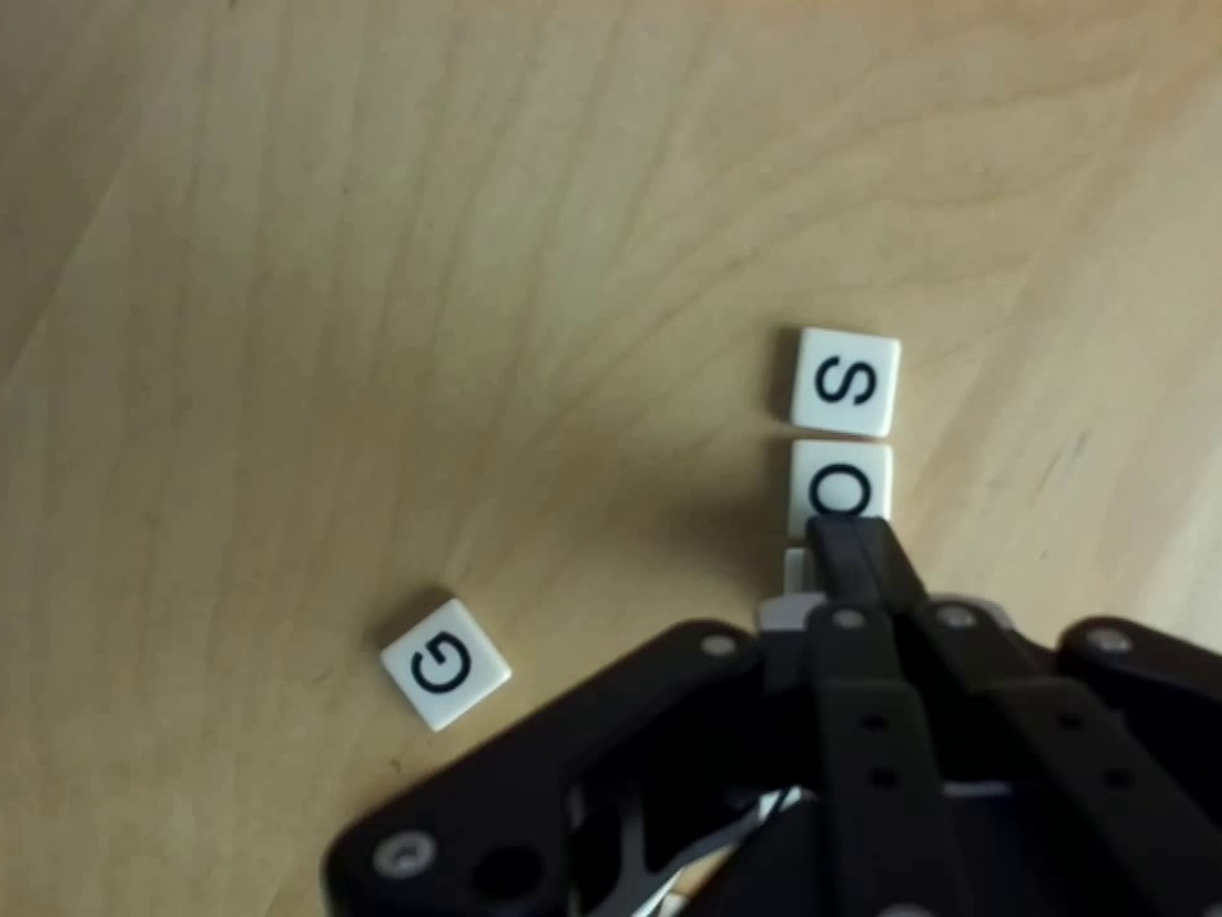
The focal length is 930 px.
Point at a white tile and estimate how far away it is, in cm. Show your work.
Location: (444, 664)
Edge pixels: (406, 695), (485, 635)
Span in the image = √((485 - 406)² + (695 - 635)²) = 99 px
Physical span ≈ 1.9 cm
Depth = focal length × physical span / span in the image = 930 × 1.9 / 99 = 17.8 cm
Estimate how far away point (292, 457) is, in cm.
18.1
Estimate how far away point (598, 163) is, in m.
0.178
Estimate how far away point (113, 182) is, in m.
0.182
